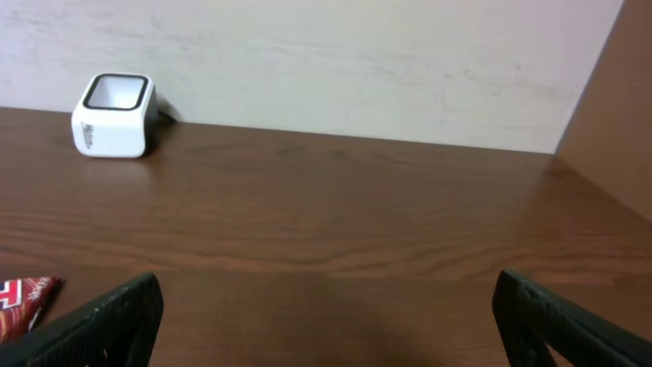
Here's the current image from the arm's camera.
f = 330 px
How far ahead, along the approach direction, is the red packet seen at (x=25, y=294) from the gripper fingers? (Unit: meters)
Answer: 0.110
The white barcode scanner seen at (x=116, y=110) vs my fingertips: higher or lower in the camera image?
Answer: higher
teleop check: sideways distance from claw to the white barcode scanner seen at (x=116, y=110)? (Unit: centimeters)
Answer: 27.0 left
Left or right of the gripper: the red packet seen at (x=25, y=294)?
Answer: left
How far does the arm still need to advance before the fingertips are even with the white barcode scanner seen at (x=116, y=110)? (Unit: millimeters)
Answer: 352
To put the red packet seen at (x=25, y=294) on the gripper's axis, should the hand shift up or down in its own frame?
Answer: down
